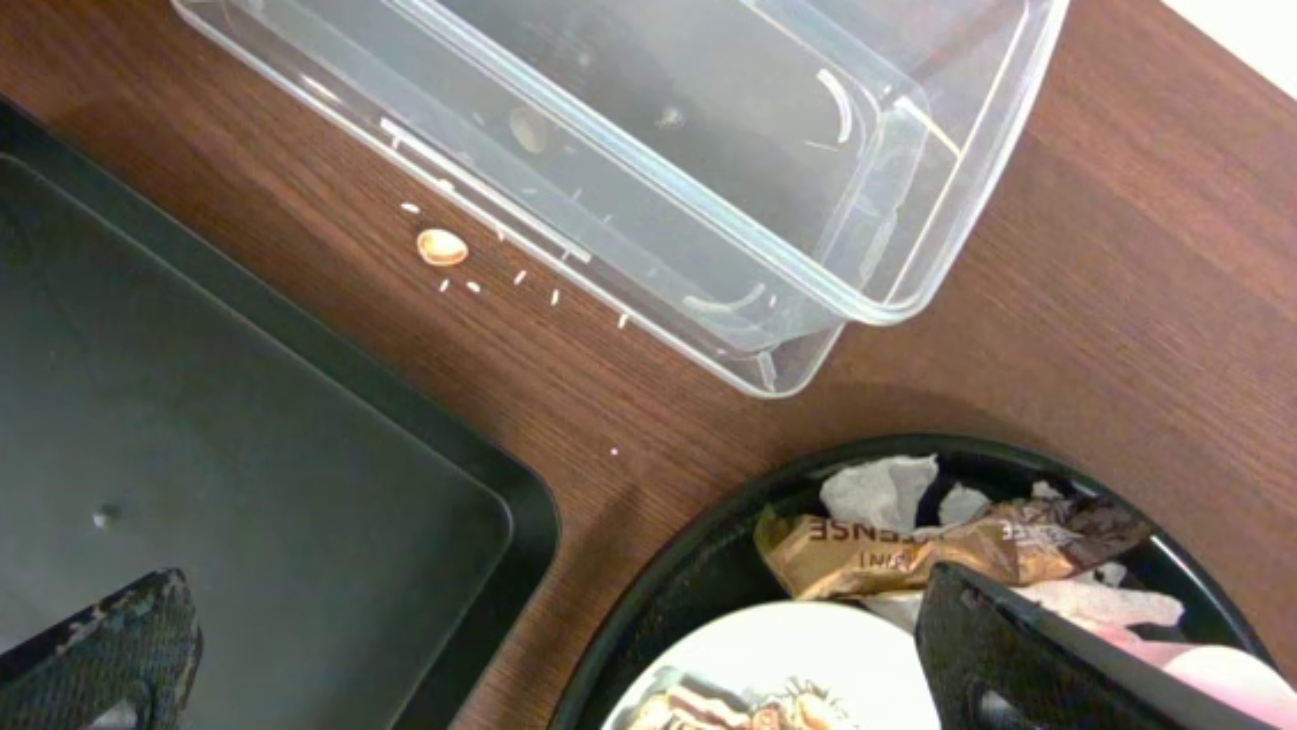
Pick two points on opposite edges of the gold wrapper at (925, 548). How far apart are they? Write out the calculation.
Real span ≈ 15.4 cm
Endpoints: (763, 555), (1142, 541)
Apparent span = √((1142 - 763)² + (555 - 541)²) = 379 px
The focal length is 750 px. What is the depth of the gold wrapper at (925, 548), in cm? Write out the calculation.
Distance from the camera = focal length · real span / apparent span = 750 · 15.4 / 379 = 30.5 cm
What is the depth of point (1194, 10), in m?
0.452
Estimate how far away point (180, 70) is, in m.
0.303
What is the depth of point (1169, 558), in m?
0.327
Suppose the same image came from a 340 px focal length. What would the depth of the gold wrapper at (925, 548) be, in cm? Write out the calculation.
Distance from the camera = focal length · real span / apparent span = 340 · 15.4 / 379 = 13.8 cm
